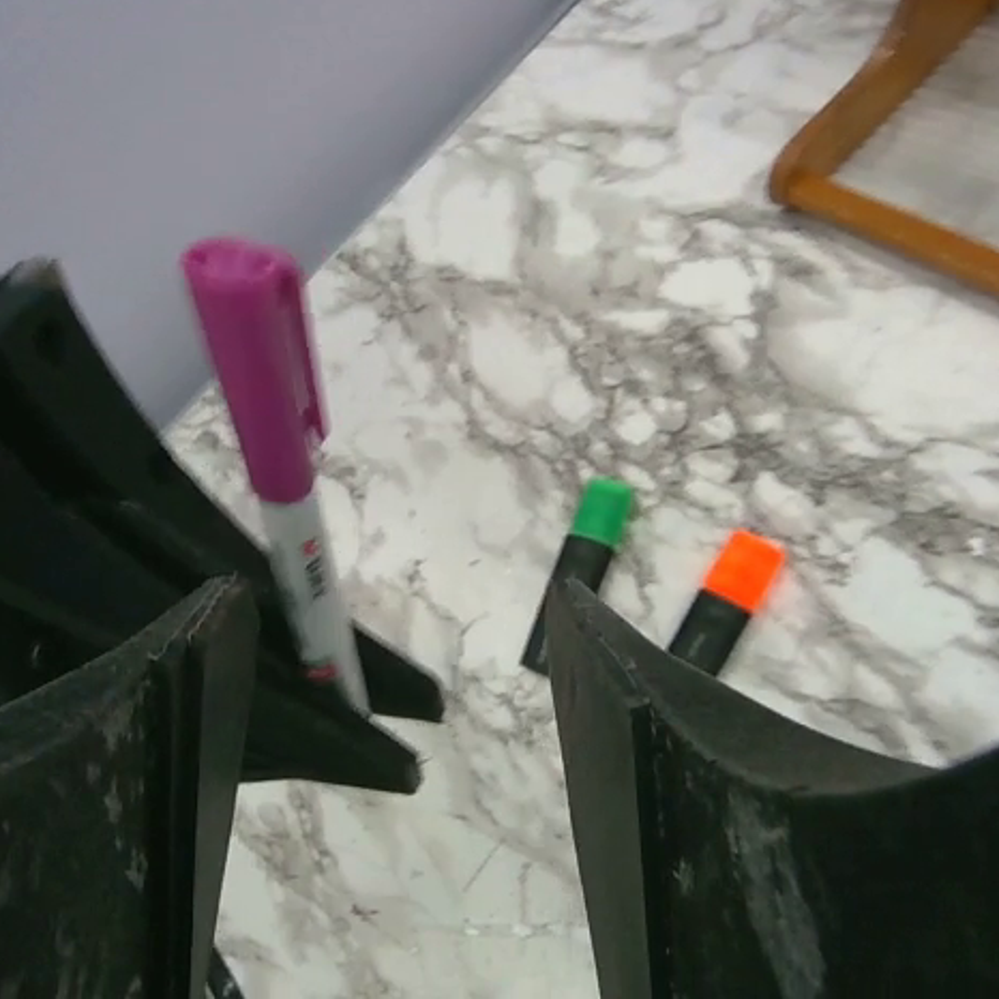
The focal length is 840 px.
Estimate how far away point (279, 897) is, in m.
0.438
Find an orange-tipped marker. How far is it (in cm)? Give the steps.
Pixel: (751, 560)
Edges: (704, 588), (751, 614)
Apparent size = √((751 − 704)² + (614 − 588)²) = 54 px
Physical size ≈ 2.4 cm
Depth = focal length × physical size ÷ apparent size = 840 × 2.4 ÷ 54 = 37.3 cm
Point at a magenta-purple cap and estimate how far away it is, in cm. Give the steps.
Pixel: (245, 281)
Edges: (219, 381), (311, 352)
Apparent size = √((311 − 219)² + (381 − 352)²) = 96 px
Physical size ≈ 1.3 cm
Depth = focal length × physical size ÷ apparent size = 840 × 1.3 ÷ 96 = 11.4 cm
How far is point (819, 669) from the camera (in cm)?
37.6
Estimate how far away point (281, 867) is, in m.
0.445
